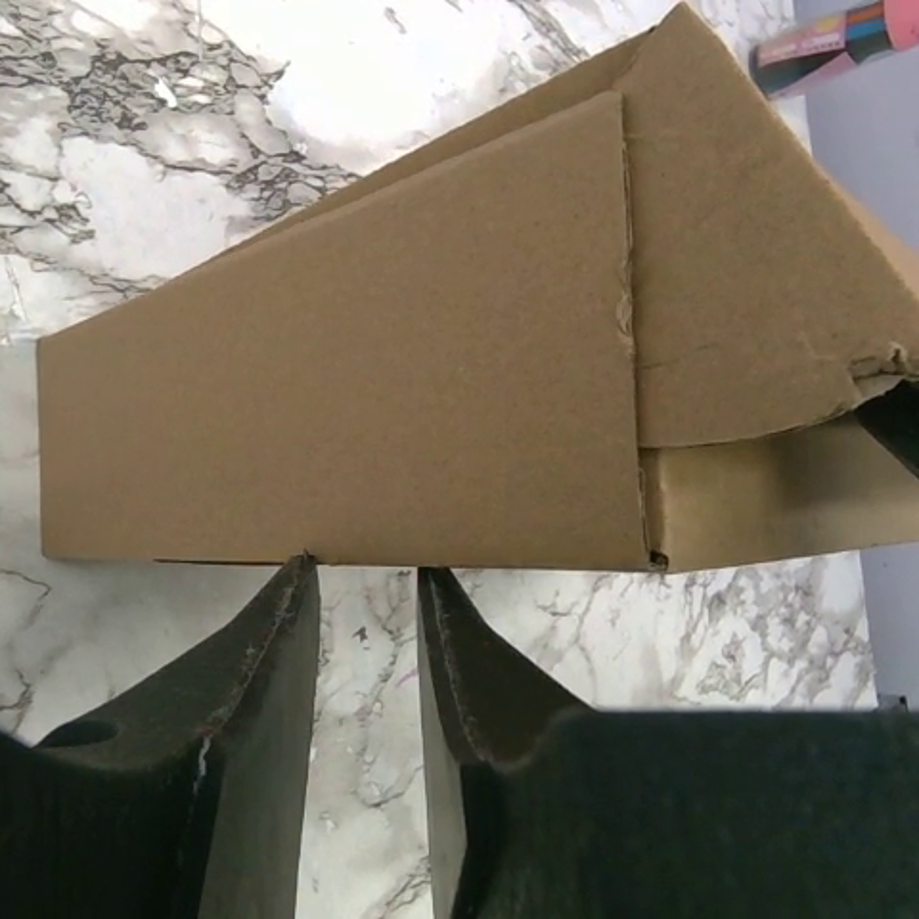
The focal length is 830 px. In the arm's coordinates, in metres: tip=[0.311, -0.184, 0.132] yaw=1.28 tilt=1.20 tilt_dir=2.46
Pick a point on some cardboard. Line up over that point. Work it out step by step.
Cardboard: pixel (519, 364)
Going straight down, the gripper lands at: (365, 574)
Offset right in the picture ≈ -0.014 m, after correcting for the viewing angle (in raw pixels, the point is right of the landing spot)
Offset up in the picture ≈ 0.026 m
Picture right, in the arm's axes = (cos(yaw), sin(yaw)) = (cos(1.28), sin(1.28)) = (0.287, 0.958)
Picture up, in the arm's axes = (-sin(yaw), cos(yaw)) = (-0.958, 0.287)
Move = offset right × picture right + offset up × picture up = -0.014 × (0.287, 0.958) + 0.026 × (-0.958, 0.287) = (-0.029, -0.006) m
New position = tip + move = (0.311, -0.184) + (-0.029, -0.006) = (0.282, -0.190) m
Length of the move = √((-0.029)² + (-0.006)²) = 0.030 m
Lined up to begin with (within 0.02 m)? 0.030 ≥ 0.02, so no
